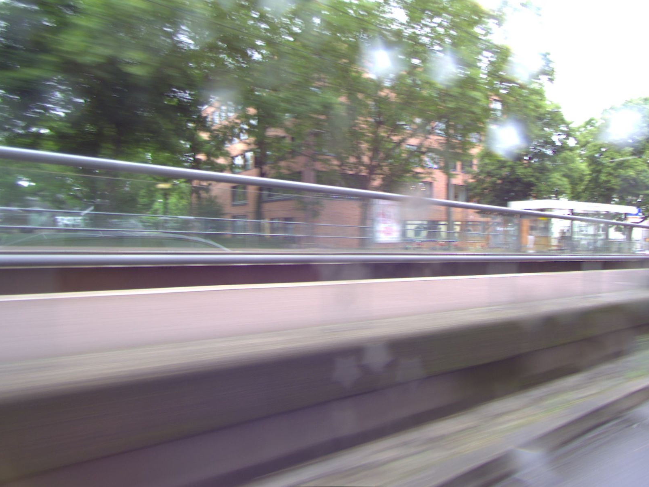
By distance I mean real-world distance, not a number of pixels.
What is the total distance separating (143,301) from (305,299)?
1.52m

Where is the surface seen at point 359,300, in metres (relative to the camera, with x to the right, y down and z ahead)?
(0.37, 0.58, 4.18)

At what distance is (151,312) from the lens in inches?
130

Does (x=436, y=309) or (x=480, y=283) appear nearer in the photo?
(x=436, y=309)

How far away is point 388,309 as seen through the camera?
3.72 meters

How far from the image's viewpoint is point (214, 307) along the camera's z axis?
3.56 meters

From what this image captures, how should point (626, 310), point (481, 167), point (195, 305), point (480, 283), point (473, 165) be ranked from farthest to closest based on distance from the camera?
point (473, 165), point (481, 167), point (480, 283), point (626, 310), point (195, 305)

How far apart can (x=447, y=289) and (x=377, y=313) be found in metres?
1.98

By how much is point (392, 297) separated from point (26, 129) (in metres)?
15.1

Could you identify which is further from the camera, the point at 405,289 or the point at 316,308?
the point at 405,289

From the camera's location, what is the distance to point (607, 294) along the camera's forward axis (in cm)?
512

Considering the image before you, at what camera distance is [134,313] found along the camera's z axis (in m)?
3.25

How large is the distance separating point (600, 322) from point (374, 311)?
2.76 m

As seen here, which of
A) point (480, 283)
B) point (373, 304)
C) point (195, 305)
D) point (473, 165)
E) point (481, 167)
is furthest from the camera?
point (473, 165)

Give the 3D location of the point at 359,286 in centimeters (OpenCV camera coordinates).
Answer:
(44, 53, 501)

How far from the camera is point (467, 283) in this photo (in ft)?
19.1

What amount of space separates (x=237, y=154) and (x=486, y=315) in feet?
55.2

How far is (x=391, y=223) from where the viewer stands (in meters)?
16.8

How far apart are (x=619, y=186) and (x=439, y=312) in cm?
4499

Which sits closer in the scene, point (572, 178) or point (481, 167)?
point (572, 178)

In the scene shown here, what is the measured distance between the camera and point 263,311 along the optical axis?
3489 millimetres

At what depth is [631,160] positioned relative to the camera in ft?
120

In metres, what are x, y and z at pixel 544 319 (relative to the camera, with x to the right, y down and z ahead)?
(2.08, 0.69, 3.69)
